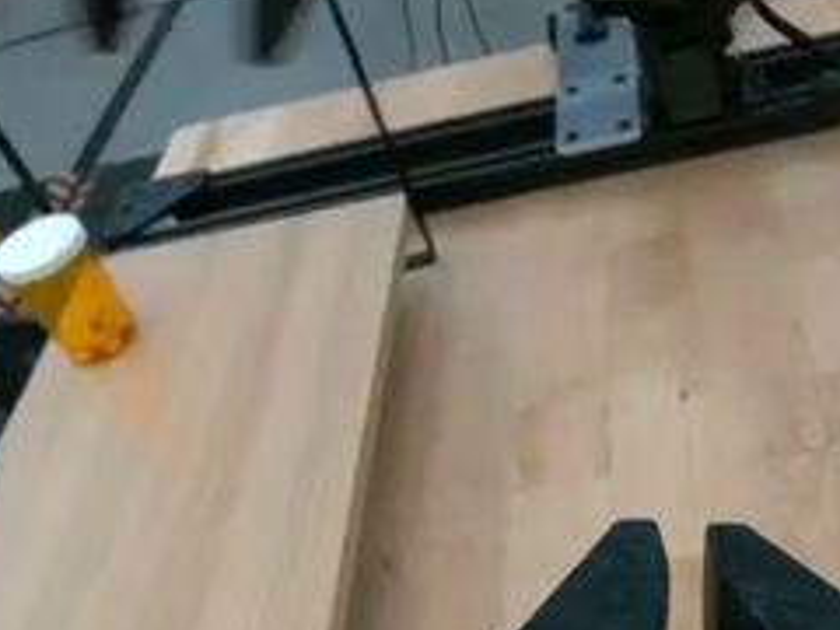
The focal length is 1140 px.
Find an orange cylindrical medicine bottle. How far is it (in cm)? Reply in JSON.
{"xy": [47, 260], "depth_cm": 53.1}
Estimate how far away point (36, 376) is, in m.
0.582
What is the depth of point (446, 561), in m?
0.488
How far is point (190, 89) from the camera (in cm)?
312.3
